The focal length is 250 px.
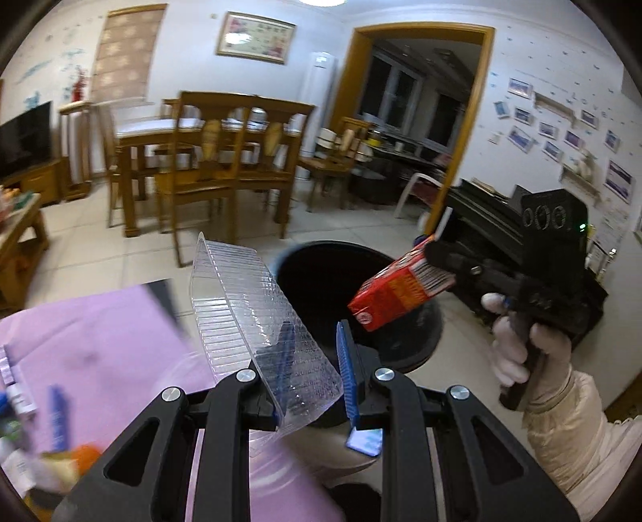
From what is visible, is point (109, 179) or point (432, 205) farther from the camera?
point (432, 205)

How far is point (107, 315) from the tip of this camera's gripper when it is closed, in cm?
25.3

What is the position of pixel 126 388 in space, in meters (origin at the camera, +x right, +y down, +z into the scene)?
(-0.172, 0.110, 0.159)

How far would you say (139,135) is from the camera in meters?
1.091

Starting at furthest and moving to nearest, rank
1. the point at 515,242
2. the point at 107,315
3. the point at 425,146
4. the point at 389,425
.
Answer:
the point at 425,146, the point at 515,242, the point at 107,315, the point at 389,425

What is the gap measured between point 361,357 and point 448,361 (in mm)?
1437

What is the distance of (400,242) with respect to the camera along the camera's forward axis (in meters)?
2.368

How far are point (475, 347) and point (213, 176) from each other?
6.307ft

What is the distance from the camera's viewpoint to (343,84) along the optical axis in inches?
108.32

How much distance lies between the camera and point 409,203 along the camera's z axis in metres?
3.571

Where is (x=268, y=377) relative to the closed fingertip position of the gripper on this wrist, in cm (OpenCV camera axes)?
(-1.7, 0.6, -4.5)

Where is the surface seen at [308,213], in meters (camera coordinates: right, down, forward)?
(-0.056, -0.544, 2.372)

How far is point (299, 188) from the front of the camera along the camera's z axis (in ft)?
9.493

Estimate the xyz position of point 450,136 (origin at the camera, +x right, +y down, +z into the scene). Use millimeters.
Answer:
(2827, -2742, 4041)

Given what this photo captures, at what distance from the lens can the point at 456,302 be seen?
1683 mm

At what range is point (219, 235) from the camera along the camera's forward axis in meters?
1.734

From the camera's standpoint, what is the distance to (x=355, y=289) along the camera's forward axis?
47.6cm

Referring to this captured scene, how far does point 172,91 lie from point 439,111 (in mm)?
4671

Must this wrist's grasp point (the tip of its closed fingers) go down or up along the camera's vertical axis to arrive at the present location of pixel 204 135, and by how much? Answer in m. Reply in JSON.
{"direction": "up", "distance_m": 0.702}

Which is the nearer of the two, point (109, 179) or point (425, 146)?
point (109, 179)

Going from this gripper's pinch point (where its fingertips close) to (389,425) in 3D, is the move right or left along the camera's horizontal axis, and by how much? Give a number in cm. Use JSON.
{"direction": "right", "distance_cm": 2.3}

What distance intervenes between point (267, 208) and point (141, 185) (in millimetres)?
1313

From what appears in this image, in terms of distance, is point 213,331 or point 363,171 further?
point 363,171

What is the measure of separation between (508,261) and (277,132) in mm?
1659

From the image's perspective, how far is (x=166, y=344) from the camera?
0.212m

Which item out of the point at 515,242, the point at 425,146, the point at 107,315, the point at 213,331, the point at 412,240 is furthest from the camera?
the point at 425,146

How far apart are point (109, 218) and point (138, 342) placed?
1989mm
